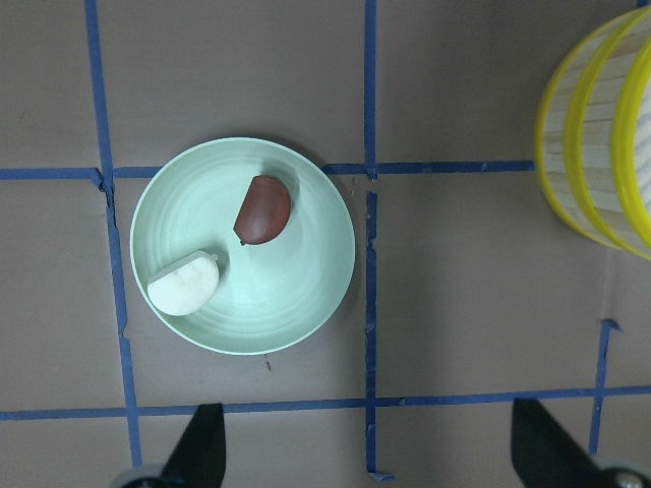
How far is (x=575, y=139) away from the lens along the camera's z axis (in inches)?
15.02

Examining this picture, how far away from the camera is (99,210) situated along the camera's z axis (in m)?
0.44

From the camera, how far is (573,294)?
47.4 centimetres

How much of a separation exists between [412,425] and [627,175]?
0.32 meters

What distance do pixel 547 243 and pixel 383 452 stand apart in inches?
10.81

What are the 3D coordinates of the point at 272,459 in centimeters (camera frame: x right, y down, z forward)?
(-5.9, 22.5, 49.7)

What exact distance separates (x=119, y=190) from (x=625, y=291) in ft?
1.65

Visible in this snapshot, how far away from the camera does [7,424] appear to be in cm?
47.5

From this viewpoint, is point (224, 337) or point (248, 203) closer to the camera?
point (248, 203)

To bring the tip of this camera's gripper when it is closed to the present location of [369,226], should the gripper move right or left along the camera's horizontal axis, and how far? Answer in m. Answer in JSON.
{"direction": "right", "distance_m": 0.027}

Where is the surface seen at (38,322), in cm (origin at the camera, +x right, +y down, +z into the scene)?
(-28.1, 7.5, 45.6)

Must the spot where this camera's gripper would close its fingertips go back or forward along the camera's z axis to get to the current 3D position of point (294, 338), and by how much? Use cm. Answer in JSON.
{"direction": "forward", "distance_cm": 28.7}

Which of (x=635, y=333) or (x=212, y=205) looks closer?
(x=212, y=205)

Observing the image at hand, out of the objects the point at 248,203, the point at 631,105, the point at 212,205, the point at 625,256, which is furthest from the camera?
the point at 625,256

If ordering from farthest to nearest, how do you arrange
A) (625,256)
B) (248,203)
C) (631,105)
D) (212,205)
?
(625,256), (212,205), (248,203), (631,105)

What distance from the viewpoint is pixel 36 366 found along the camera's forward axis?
46.5cm

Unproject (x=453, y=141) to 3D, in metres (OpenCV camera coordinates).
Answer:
(0.116, -0.097, 0.439)

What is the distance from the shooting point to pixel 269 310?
0.46m

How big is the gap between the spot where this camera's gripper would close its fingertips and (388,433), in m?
0.37

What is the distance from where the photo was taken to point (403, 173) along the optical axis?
443mm

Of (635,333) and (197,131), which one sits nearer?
(197,131)

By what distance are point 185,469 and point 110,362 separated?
0.41 meters

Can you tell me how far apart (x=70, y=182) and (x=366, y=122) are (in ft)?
0.91

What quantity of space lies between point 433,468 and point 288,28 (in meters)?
0.46

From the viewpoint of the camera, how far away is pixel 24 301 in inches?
17.77

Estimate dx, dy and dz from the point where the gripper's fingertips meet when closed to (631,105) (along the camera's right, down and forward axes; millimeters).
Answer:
(193, -153, 158)

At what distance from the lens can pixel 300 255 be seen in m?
0.45
